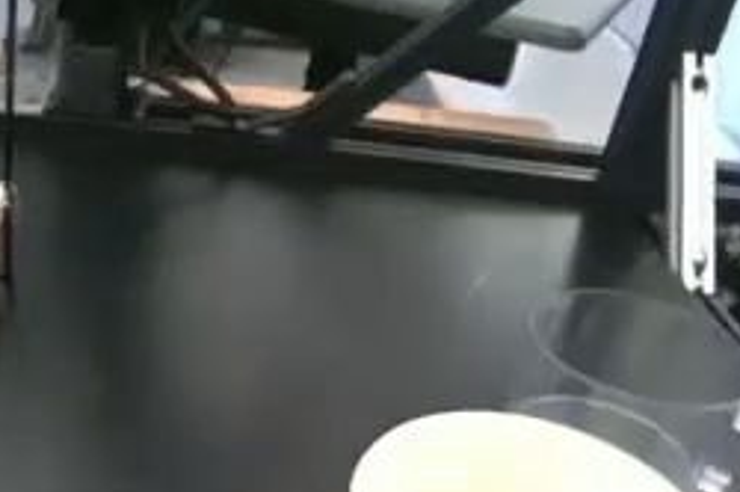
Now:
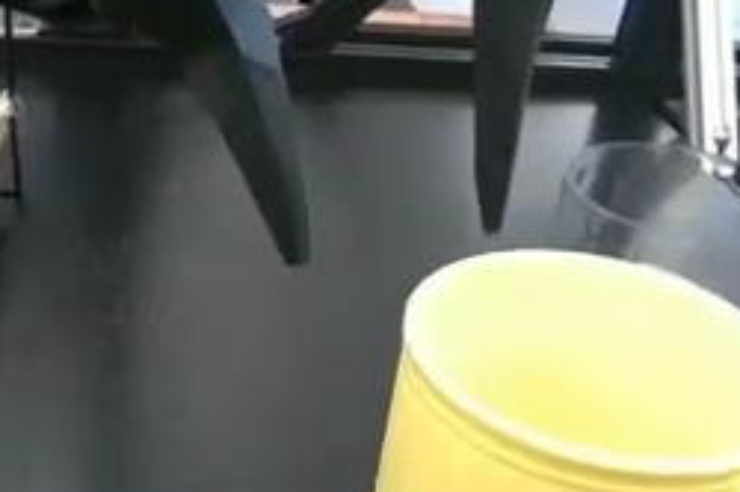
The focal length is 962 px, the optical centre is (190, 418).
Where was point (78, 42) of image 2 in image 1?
[81, 121]
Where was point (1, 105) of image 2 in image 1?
out of view
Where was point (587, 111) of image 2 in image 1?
[572, 222]
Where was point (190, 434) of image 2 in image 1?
out of view
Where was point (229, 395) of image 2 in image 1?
out of view
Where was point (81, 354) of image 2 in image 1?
[54, 454]
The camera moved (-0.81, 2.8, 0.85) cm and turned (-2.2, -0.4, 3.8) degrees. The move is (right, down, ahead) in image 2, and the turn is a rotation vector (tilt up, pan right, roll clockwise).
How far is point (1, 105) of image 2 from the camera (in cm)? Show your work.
Match in image 1: out of view, so can't triangulate
Depth by eye: about 45.3 cm
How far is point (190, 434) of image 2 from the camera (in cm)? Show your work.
Match in image 1: out of view, so can't triangulate
Depth by eye: about 33.8 cm
